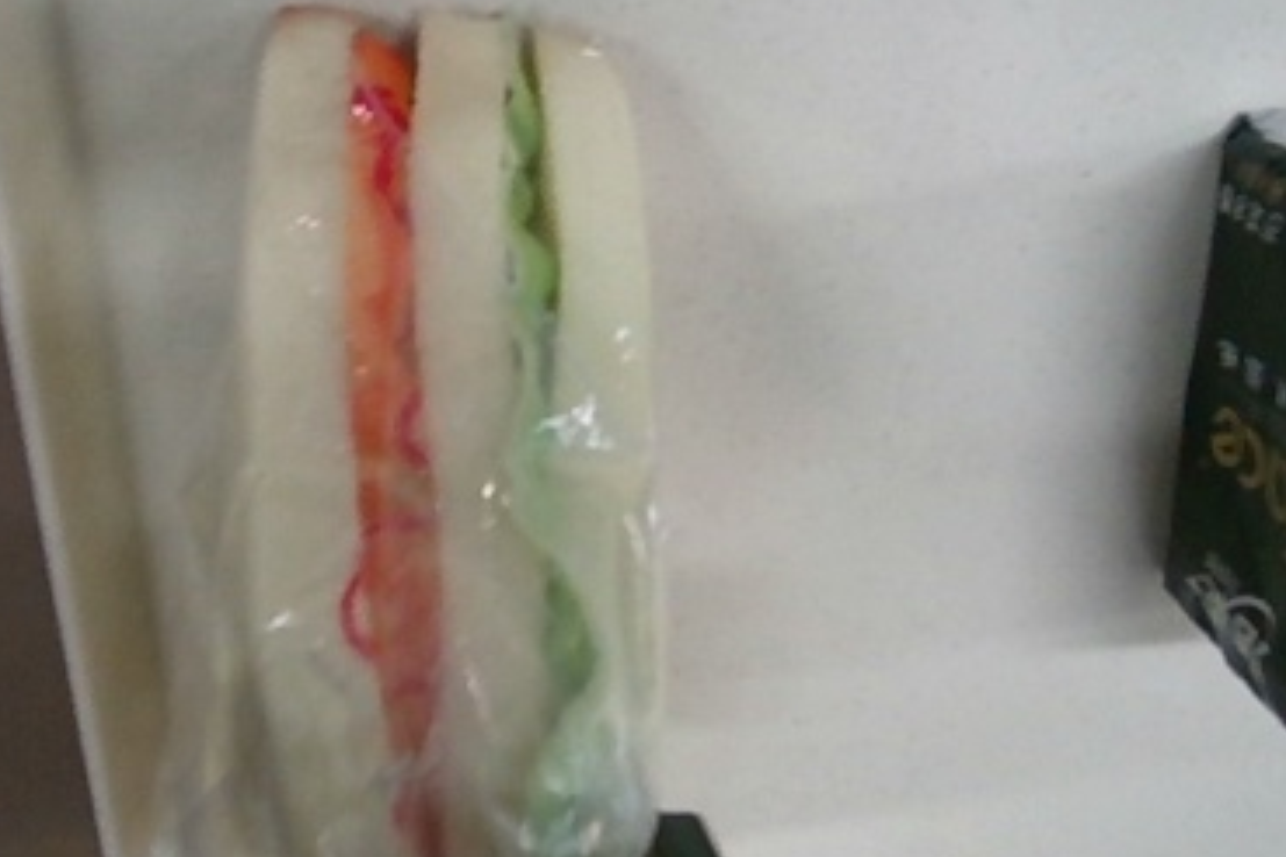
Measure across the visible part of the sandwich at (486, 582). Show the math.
Actual size ≈ 4.7 cm
Edge pixels: (223, 585), (655, 581)
Size in pixels = √((655 - 223)² + (585 - 581)²) = 432 px
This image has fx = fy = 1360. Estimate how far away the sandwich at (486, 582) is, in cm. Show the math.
Distance from the camera = focal length · actual size / size in pixels = 1360 · 4.7 / 432 = 14.8 cm
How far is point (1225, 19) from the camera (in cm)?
18.4
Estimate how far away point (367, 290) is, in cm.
15.1
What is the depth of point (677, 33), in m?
0.188
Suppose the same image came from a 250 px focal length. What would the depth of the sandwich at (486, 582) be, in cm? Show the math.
Distance from the camera = focal length · actual size / size in pixels = 250 · 4.7 / 432 = 2.7 cm
